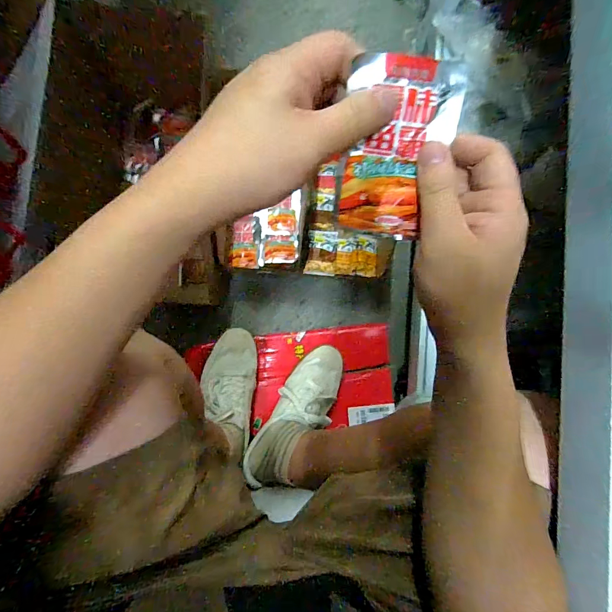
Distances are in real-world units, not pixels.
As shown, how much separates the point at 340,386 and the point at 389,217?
0.509m

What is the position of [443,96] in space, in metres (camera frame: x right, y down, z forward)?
(0.080, -0.121, 0.210)

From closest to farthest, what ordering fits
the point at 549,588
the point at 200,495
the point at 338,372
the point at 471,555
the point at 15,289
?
the point at 15,289
the point at 549,588
the point at 471,555
the point at 200,495
the point at 338,372

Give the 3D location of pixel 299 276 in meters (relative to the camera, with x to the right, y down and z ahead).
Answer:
(-0.012, -0.058, 0.697)

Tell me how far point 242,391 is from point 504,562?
1.418ft

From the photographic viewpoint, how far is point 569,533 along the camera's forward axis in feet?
0.903

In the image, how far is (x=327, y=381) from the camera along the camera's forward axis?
2.164 ft

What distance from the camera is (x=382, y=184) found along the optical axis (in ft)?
0.764

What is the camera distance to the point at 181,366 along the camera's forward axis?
0.354 m

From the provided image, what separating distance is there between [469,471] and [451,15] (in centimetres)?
71.3

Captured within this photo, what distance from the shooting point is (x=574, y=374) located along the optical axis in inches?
11.30

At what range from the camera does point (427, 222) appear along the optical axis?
223 millimetres

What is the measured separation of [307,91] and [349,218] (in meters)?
0.084

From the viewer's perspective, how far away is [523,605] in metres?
0.260

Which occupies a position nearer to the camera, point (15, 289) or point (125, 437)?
point (15, 289)

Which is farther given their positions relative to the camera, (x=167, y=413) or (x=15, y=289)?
(x=167, y=413)

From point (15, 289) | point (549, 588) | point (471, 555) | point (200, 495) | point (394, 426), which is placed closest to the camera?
point (15, 289)

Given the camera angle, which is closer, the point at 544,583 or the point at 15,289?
the point at 15,289

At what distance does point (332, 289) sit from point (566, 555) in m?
0.506

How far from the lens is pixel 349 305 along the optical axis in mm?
712

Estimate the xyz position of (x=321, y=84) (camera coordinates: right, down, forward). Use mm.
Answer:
(9, -120, 197)

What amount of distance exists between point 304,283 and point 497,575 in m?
0.513

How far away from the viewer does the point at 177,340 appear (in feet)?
2.063
